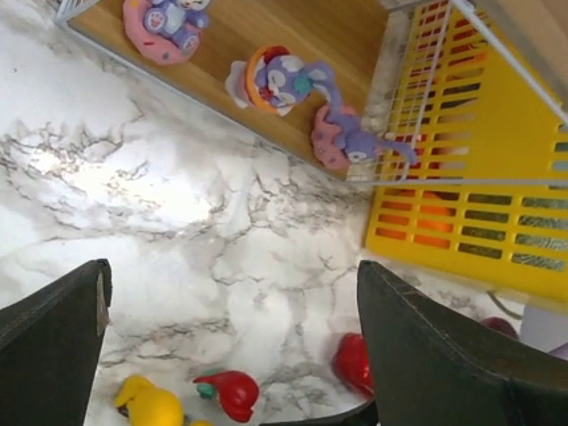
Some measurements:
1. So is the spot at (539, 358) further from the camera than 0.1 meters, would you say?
No
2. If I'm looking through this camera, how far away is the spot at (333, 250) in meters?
0.532 meters
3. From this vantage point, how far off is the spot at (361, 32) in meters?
0.523 meters
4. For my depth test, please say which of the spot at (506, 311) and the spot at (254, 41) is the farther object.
The spot at (506, 311)
